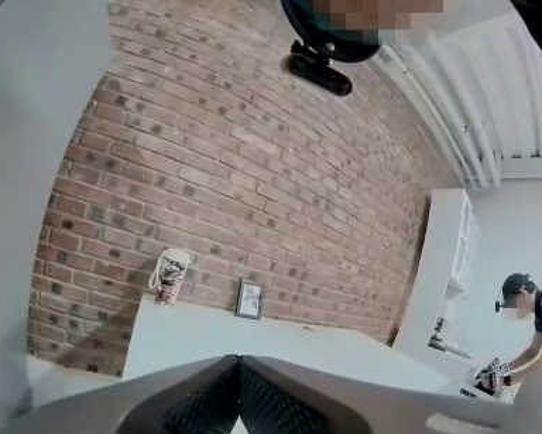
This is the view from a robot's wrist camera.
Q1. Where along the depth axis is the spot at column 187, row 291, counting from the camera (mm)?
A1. approximately 691 millimeters

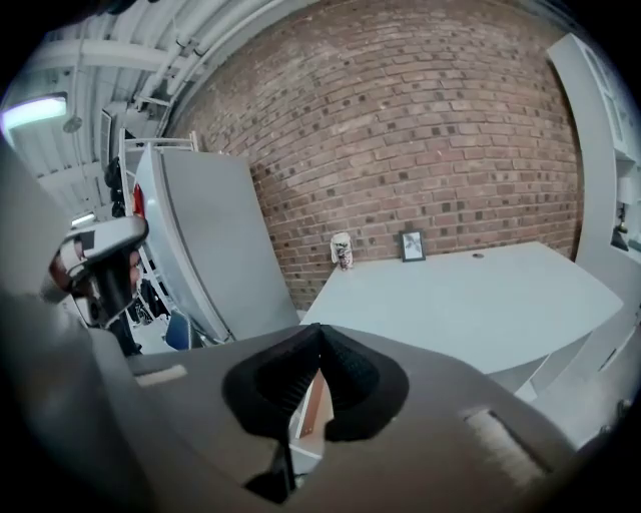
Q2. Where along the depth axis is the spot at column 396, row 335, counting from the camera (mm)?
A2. approximately 334 millimeters

